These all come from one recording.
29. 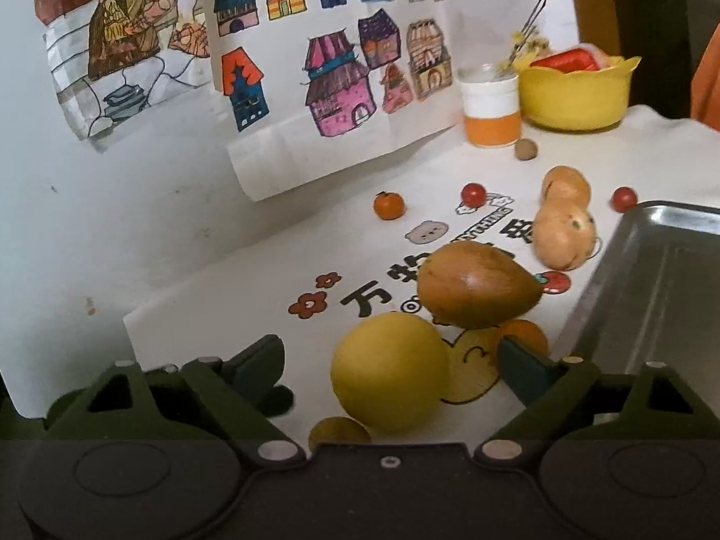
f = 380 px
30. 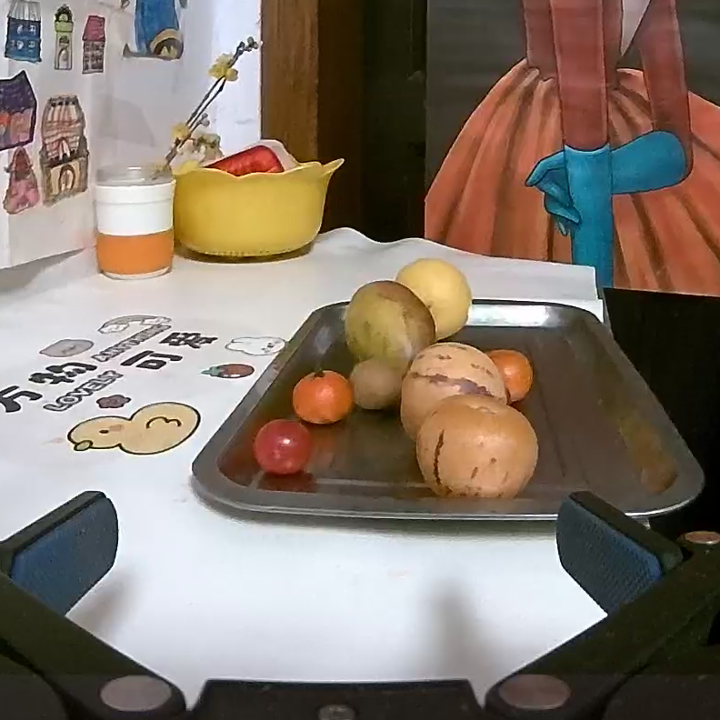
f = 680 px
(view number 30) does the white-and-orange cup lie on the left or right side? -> left
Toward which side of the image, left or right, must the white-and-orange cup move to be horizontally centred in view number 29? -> left
